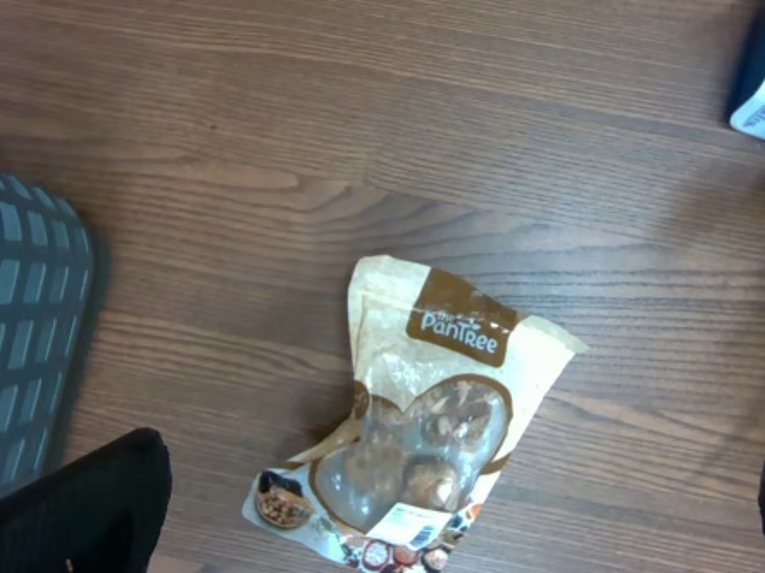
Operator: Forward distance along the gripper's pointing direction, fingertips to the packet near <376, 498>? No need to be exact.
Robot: approximately 17 cm
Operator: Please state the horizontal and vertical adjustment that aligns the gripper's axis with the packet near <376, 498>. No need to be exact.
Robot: left 5 cm / down 20 cm
